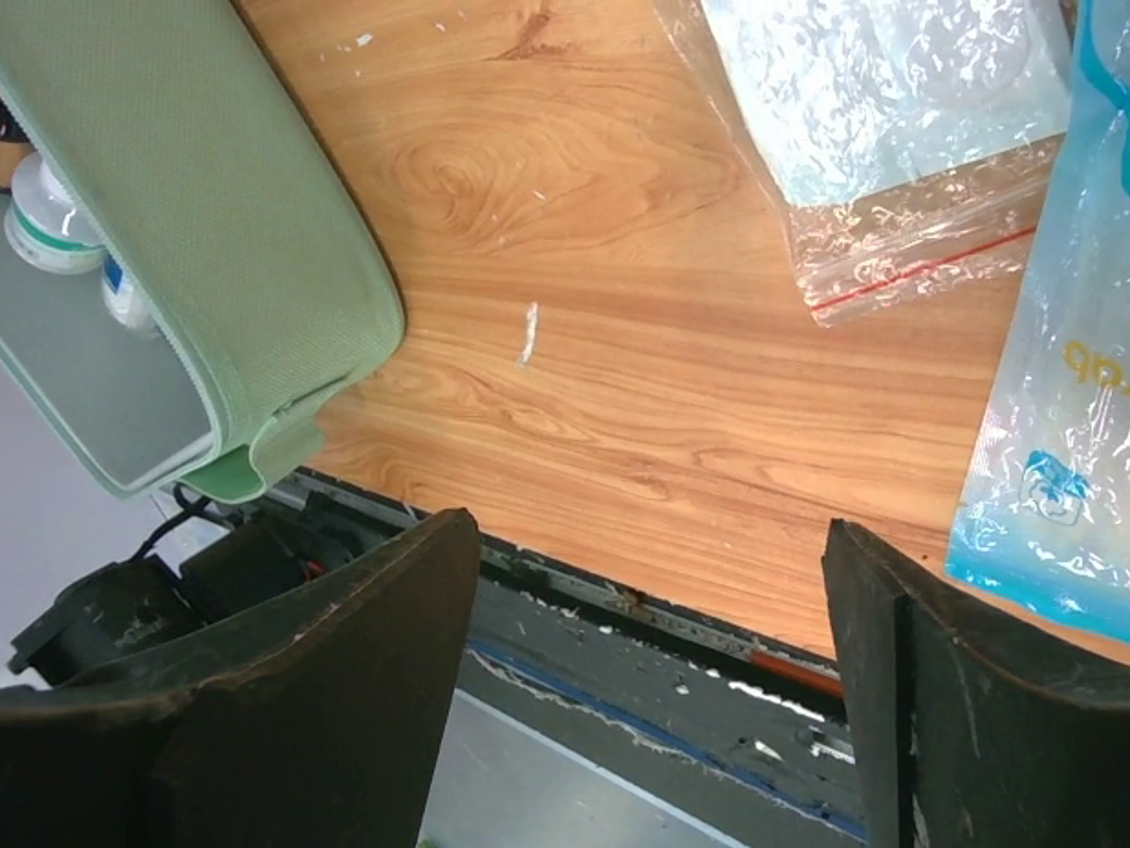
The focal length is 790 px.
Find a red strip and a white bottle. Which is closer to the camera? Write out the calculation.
Red strip: pixel (927, 266), depth: about 17.3 cm
White bottle: pixel (54, 237), depth: about 38.3 cm
Compare the depths: 17.3 < 38.3
Answer: red strip
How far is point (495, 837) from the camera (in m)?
0.64
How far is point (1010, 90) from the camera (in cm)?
14.4
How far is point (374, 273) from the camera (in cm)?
29.7
